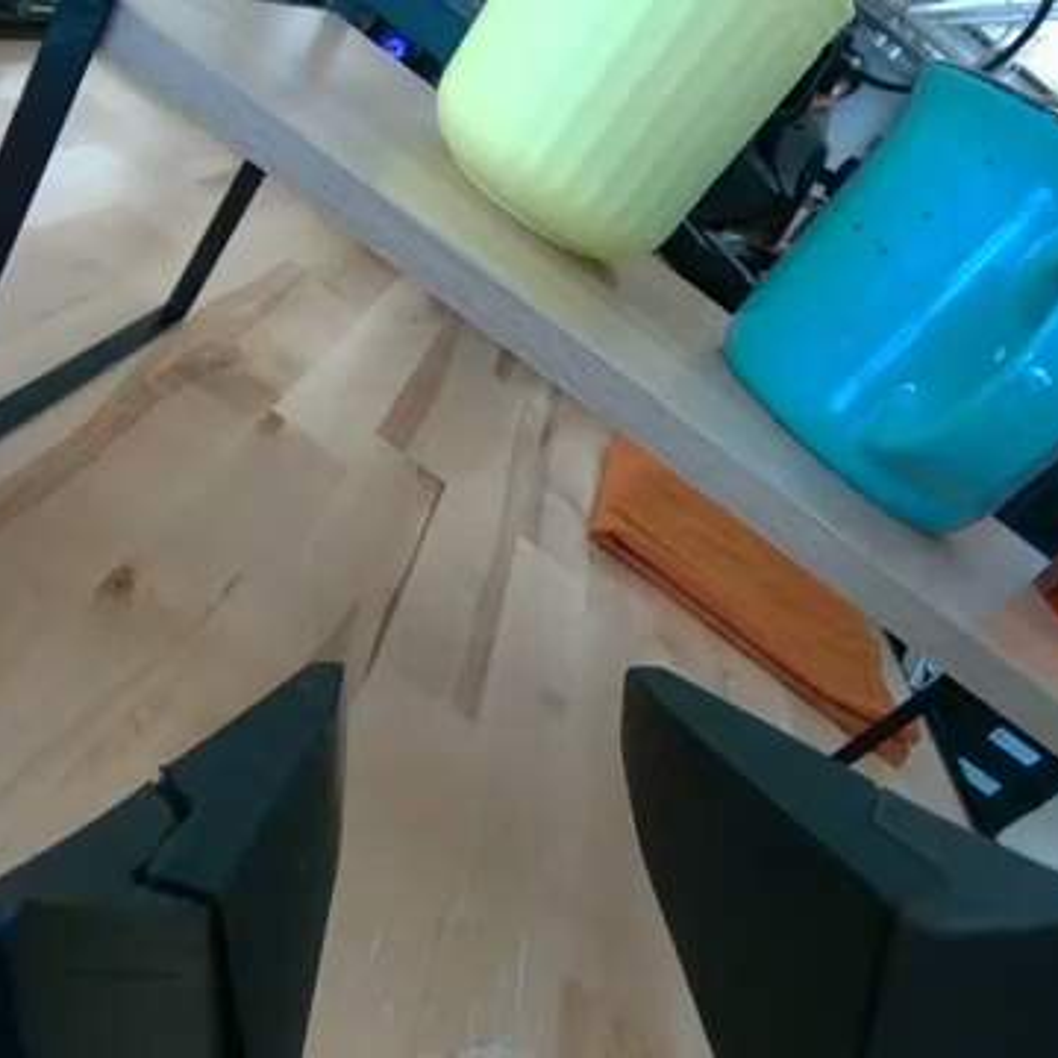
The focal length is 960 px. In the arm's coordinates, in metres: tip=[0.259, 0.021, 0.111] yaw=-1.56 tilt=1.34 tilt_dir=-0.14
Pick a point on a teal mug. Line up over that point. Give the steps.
Teal mug: at (1003, 280)
Going straight down, the gripper lands at: (376, 820)
Offset right in the picture ≈ 0.149 m
Offset up in the picture ≈ 0.190 m
Picture right, in the arm's axes = (cos(yaw), sin(yaw)) = (cos(-1.56), sin(-1.56)) = (0.011, -1.000)
Picture up, in the arm's axes = (-sin(yaw), cos(yaw)) = (1.000, 0.011)
Move = offset right * picture right + offset up * picture up = 0.149 * (0.011, -1.000) + 0.190 * (1.000, 0.011) = (0.192, -0.147) m
New position = tip + move = (0.259, 0.021) + (0.192, -0.147) = (0.451, -0.126) m
Distance to move = sqrt(0.192^2 + (-0.147)^2) = 0.242 m
Lined up already (within 0.02 m)? 0.242 >= 0.02, so no
